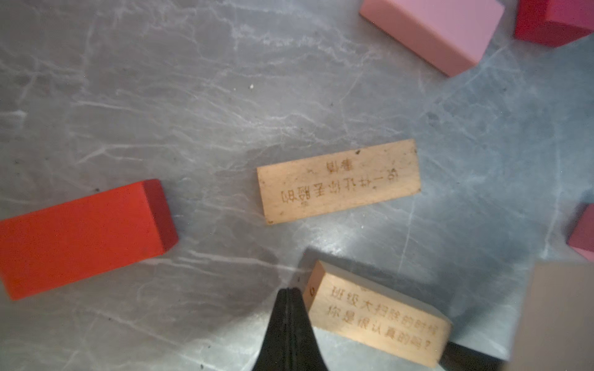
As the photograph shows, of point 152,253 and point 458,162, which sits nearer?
point 152,253

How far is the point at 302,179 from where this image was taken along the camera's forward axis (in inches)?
3.63

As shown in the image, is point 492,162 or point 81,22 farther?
point 492,162

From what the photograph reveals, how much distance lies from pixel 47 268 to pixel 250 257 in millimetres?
80

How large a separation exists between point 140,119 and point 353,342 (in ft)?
0.51

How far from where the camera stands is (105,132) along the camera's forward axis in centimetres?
9.5

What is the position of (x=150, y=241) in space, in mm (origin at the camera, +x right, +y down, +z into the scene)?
(-57, 23, 86)

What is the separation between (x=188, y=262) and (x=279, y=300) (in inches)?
1.97

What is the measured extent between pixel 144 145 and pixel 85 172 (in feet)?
0.09

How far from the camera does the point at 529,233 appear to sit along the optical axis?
0.12 m

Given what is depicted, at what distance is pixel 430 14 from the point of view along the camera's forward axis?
0.09 metres

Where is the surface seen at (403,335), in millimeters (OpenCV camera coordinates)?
(58, 73, 106)

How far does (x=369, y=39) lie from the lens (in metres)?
0.11

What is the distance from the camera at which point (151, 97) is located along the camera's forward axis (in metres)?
0.10

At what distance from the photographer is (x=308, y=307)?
3.95 inches

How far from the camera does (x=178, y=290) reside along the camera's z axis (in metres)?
0.10

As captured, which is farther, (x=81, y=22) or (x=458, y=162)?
(x=458, y=162)

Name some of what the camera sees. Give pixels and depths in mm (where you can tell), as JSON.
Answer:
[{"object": "red brick", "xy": [80, 237], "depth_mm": 83}, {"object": "magenta cube", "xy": [553, 22]}, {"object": "pale pink brick", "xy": [434, 31], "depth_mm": 95}]
